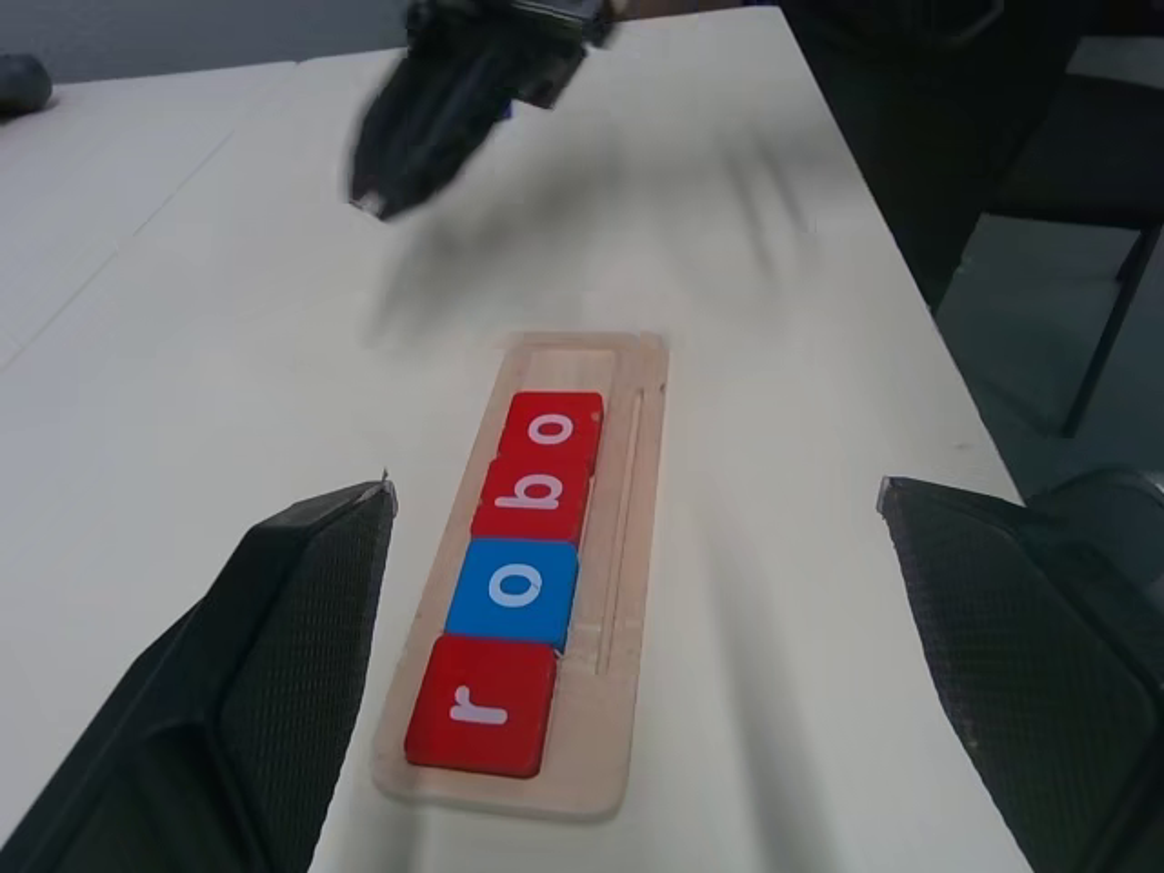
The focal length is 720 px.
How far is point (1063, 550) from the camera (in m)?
0.072
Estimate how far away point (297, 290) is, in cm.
32.3
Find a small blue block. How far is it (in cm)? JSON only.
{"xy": [515, 582], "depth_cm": 18.7}
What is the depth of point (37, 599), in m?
0.215
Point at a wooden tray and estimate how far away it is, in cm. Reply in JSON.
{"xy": [579, 782], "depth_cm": 15.5}
